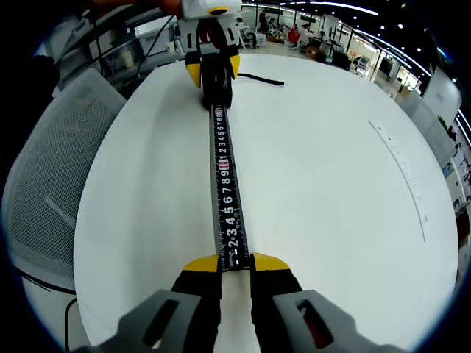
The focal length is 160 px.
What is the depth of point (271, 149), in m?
0.189
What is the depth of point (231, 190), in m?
0.151
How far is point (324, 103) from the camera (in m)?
0.261
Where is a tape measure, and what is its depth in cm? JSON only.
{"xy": [228, 216], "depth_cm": 13.4}
